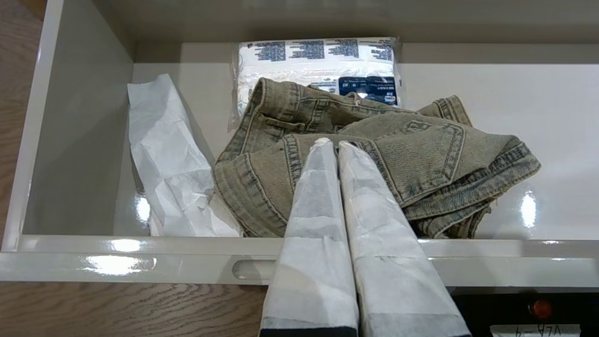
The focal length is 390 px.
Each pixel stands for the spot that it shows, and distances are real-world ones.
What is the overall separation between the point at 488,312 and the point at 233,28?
53.3cm

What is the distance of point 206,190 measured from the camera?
410 mm

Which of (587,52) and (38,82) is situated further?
(587,52)

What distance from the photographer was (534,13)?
451 mm

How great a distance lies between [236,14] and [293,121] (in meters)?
0.14

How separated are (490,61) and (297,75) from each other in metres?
0.26

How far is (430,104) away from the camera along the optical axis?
47.9 cm

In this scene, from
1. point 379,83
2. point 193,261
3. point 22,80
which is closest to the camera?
point 193,261

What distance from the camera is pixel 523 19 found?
46.2cm

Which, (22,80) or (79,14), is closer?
(79,14)

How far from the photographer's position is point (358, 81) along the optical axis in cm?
45.9

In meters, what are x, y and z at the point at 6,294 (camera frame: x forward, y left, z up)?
(0.822, 0.617, -0.265)

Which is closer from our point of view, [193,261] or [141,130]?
[193,261]

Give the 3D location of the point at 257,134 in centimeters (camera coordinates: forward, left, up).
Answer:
(45.3, 4.7, 3.8)

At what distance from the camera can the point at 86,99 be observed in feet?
1.33

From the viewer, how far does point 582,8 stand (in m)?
0.44

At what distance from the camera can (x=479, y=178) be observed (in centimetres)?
31.9

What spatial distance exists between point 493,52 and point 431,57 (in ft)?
0.27

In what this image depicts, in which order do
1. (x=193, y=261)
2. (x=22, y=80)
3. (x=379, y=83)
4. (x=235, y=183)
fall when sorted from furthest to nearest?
(x=22, y=80) → (x=379, y=83) → (x=235, y=183) → (x=193, y=261)

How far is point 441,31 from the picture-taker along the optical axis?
0.49m

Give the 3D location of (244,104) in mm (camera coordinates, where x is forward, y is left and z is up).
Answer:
(459, 63, 74)

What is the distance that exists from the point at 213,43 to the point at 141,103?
0.393 feet

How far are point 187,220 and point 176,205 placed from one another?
19mm
